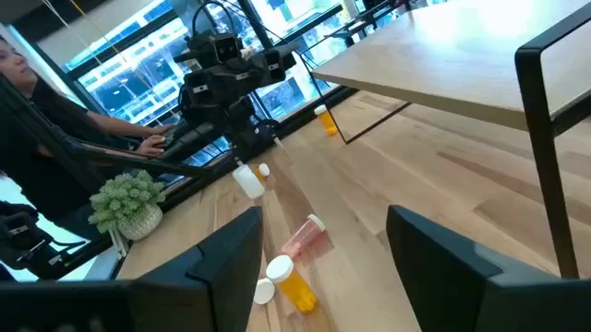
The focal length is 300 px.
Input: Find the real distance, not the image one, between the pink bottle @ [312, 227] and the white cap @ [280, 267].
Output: ~0.115 m
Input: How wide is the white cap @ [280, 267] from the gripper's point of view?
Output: ~0.025 m
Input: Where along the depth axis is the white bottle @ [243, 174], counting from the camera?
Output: ~0.540 m
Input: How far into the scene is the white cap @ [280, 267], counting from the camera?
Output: ~0.275 m
